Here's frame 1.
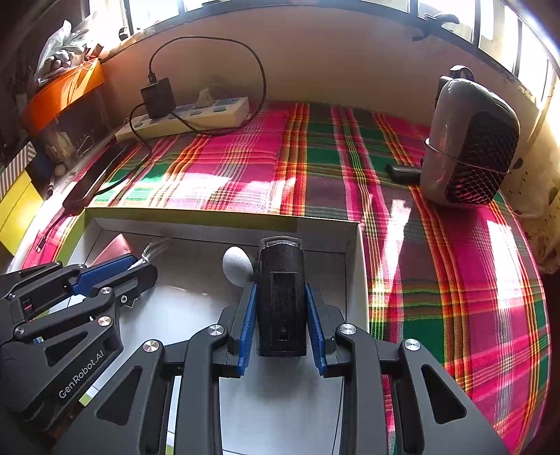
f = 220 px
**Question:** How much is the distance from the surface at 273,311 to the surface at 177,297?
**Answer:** ~2.9in

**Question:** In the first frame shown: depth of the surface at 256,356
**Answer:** ~4.3in

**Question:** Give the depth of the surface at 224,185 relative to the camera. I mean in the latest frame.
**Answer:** ~7.8in

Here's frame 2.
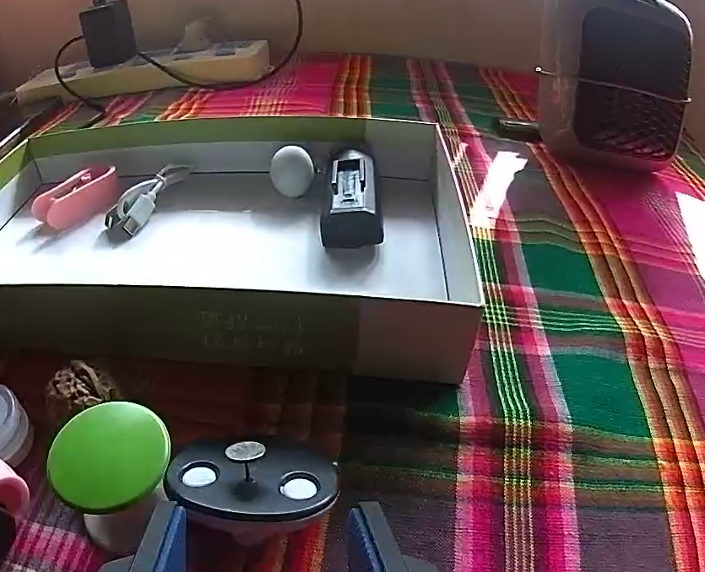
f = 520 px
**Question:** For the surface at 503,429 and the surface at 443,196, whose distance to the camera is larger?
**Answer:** the surface at 443,196

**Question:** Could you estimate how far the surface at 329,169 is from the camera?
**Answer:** ~9.9in

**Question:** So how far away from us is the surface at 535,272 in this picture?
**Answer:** ~9.0in

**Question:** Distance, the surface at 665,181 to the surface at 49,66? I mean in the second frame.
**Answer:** ~26.5in

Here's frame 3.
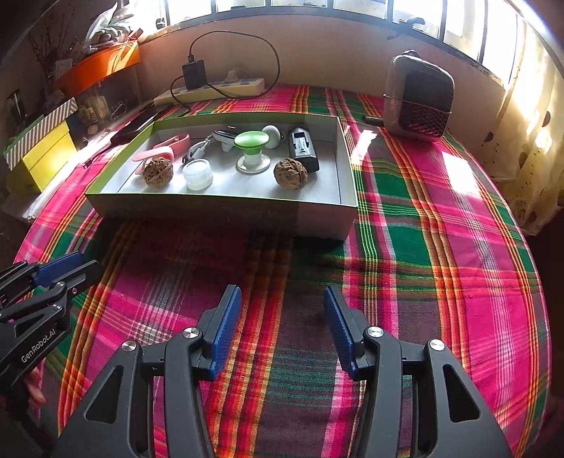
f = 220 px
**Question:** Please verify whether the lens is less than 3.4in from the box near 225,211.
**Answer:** no

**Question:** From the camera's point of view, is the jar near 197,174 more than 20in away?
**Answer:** no

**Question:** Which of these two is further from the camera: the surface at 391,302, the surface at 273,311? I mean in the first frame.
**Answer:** the surface at 391,302

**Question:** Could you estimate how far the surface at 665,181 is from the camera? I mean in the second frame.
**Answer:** ~13.6in

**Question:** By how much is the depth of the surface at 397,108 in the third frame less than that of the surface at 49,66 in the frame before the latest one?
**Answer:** 12.2in

